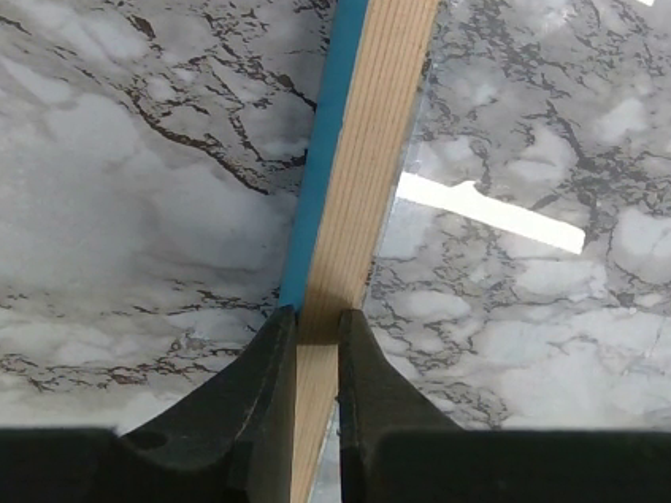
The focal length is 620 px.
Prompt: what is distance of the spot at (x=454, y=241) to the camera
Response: 172mm

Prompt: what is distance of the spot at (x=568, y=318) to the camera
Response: 198mm

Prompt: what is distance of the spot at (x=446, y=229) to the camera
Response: 169mm

